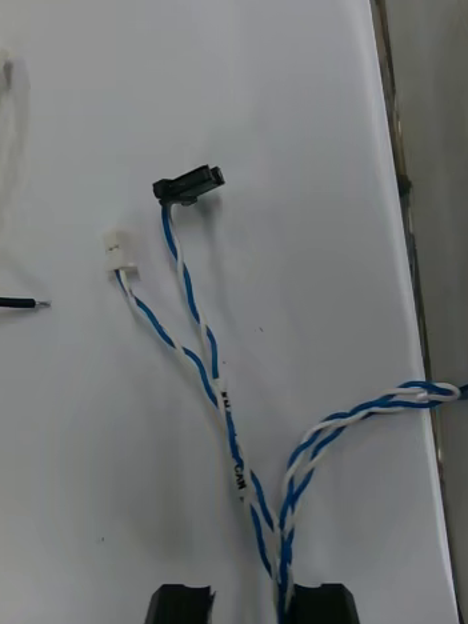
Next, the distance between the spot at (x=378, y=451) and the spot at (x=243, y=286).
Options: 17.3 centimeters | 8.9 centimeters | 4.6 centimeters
4.6 centimeters

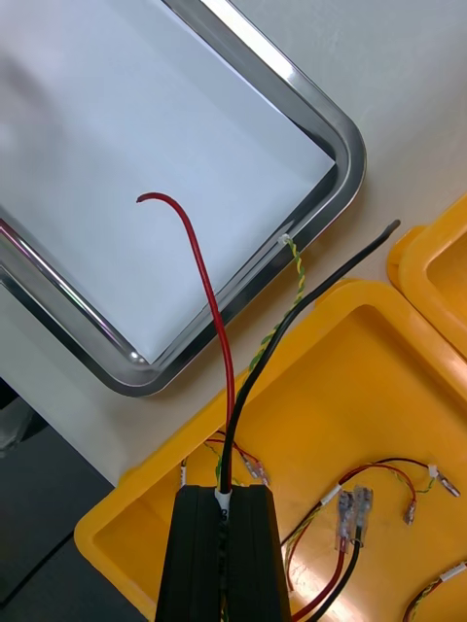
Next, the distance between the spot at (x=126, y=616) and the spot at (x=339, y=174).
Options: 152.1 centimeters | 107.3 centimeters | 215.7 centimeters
152.1 centimeters

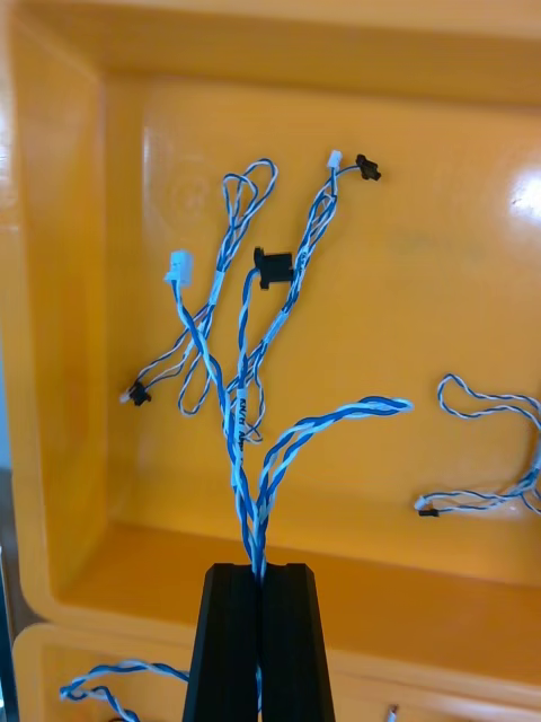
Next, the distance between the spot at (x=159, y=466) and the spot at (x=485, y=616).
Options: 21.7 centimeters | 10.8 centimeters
21.7 centimeters

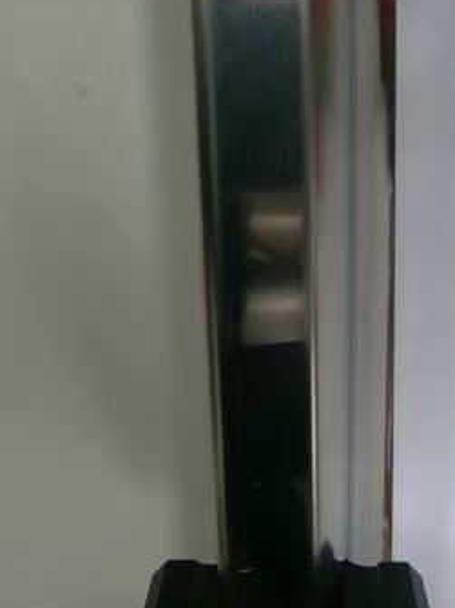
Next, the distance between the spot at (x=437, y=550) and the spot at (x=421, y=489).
1.2 centimeters

